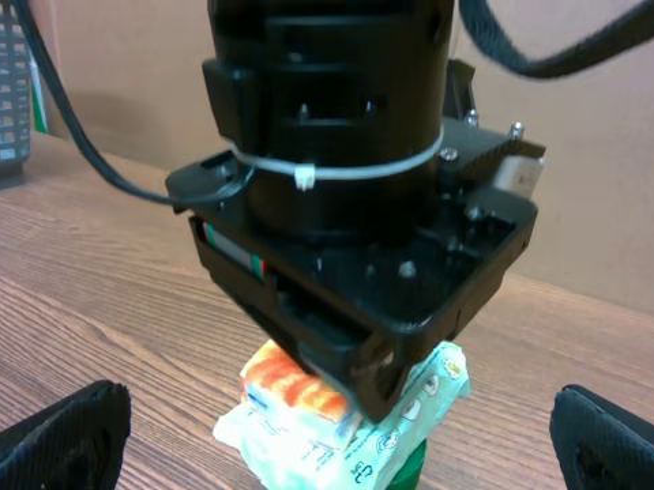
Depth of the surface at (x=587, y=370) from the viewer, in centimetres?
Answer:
41.7 centimetres.
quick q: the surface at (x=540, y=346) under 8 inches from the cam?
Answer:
No.
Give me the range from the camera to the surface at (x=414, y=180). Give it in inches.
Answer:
Looks like 4.1 inches.
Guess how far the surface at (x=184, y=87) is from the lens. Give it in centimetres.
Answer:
Maybe 75.6 centimetres.
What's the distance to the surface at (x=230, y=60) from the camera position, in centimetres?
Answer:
It's roughly 9.4 centimetres from the lens.
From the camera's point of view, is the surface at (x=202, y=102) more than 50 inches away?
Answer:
No.
